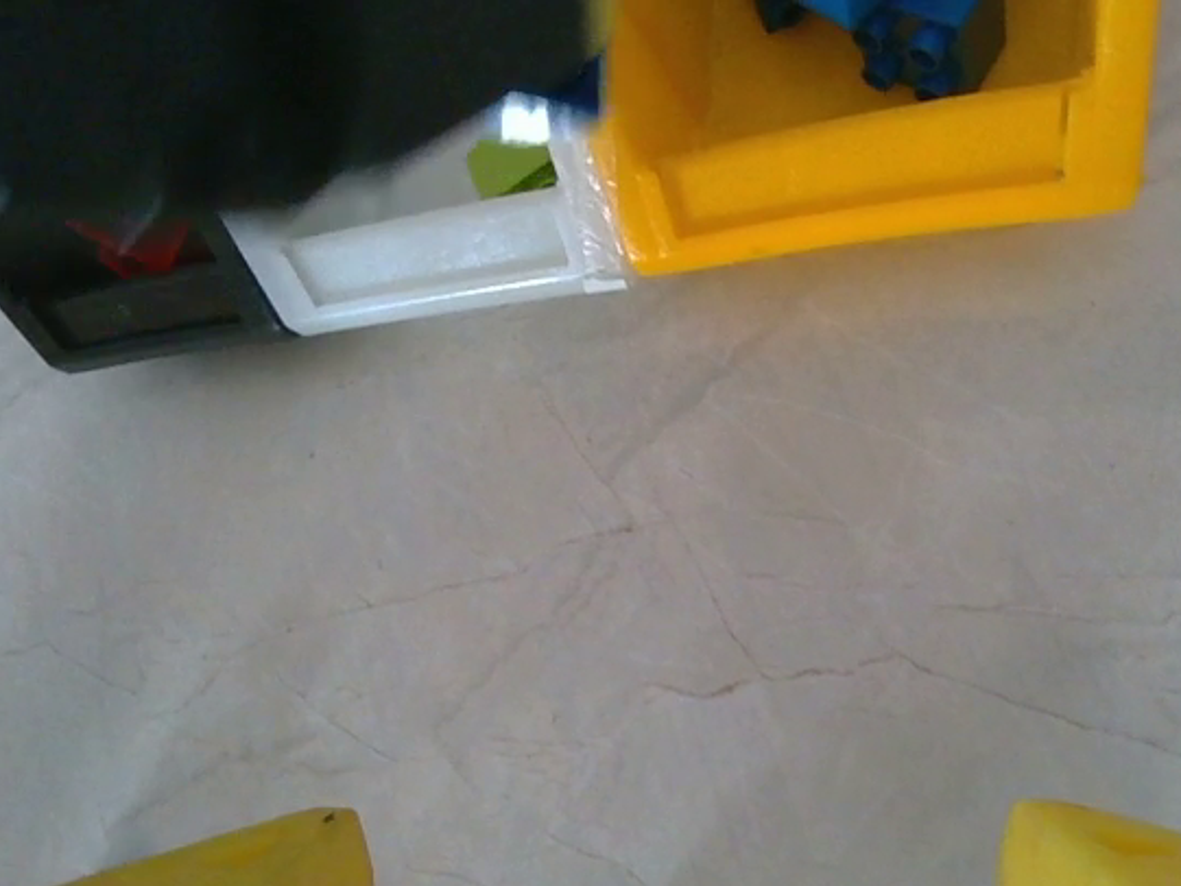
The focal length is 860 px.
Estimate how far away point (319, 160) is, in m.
0.084
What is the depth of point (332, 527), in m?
0.294
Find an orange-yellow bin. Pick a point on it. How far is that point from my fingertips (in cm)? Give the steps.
Where the fingertips would meet: at (680, 850), depth ≈ 9.3 cm
Orange-yellow bin: at (747, 142), depth ≈ 20.1 cm
Forward = object depth − fingertip depth = 20.1 − 9.3 = 10.8 cm
Right of the fingertips ≈ 1.8 cm
Down from the fingertips ≈ -12.6 cm
Distance = √(forward² + right² + down²) = √(10.8² + 1.8² + (-12.6)²) = 16.7 cm
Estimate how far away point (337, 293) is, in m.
0.260
